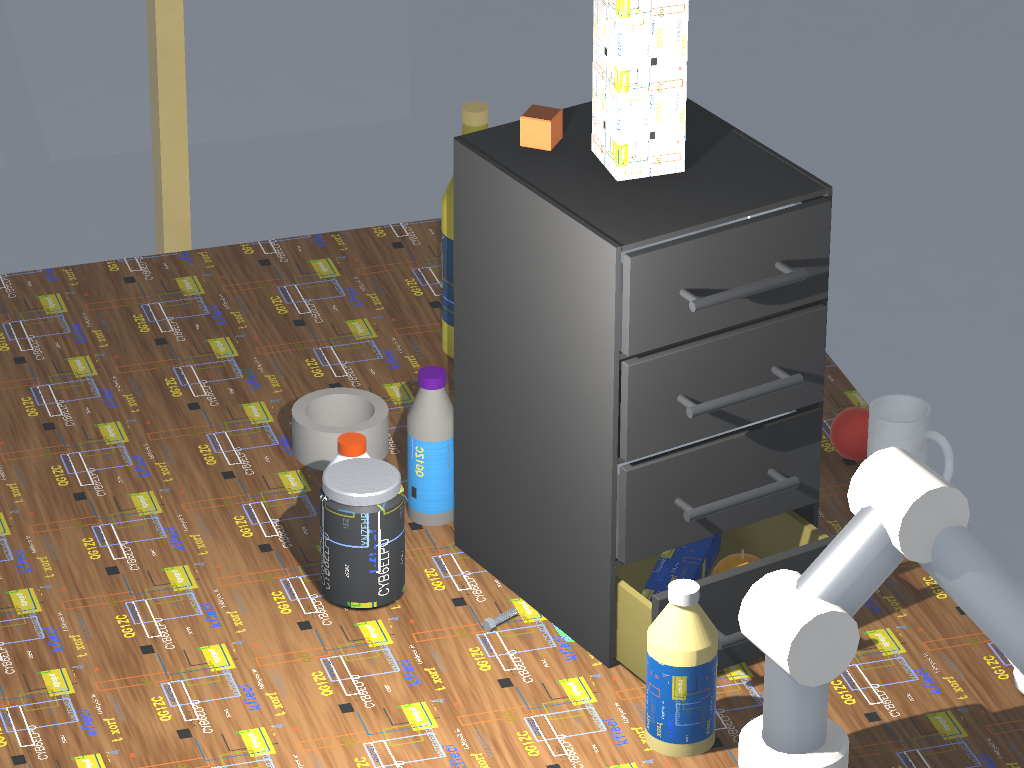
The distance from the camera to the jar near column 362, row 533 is 4.4 metres.
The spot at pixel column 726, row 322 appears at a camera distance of 4.2 metres.
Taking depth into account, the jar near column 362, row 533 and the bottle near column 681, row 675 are 0.4 metres apart.
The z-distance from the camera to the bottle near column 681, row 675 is 4.2 metres.
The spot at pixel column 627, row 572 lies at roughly 4.5 metres from the camera.
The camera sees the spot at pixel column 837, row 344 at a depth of 6.9 metres.
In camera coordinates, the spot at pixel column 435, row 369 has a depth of 4.6 metres.
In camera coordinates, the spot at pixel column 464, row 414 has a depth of 4.5 metres.
